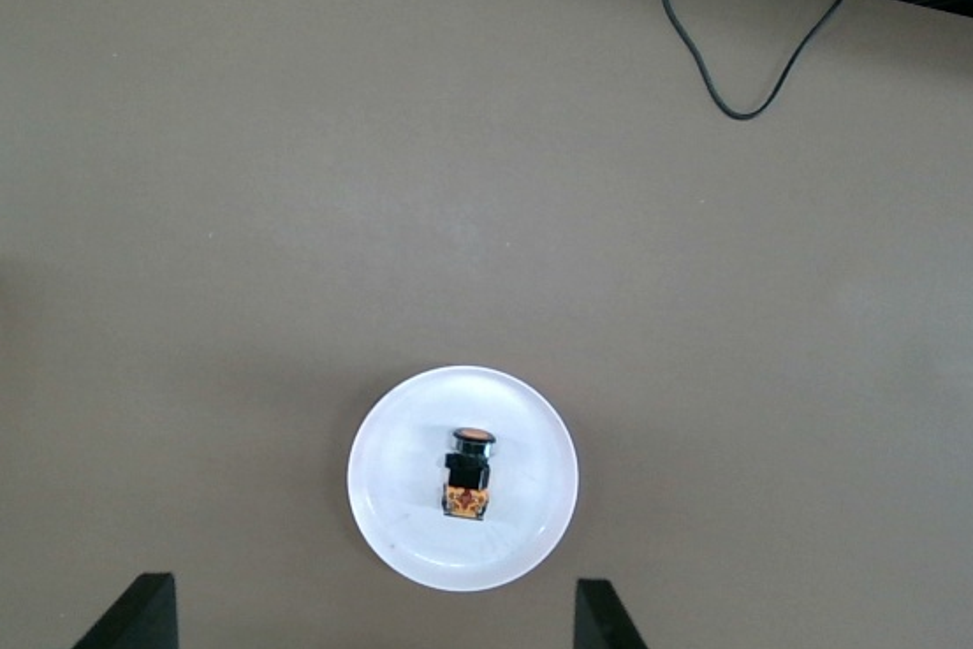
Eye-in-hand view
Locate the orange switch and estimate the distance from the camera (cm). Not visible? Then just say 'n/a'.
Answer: (470, 473), 52.9 centimeters
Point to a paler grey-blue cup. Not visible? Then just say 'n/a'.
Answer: n/a
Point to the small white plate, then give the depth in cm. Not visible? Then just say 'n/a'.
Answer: (407, 530), 56.4 centimeters
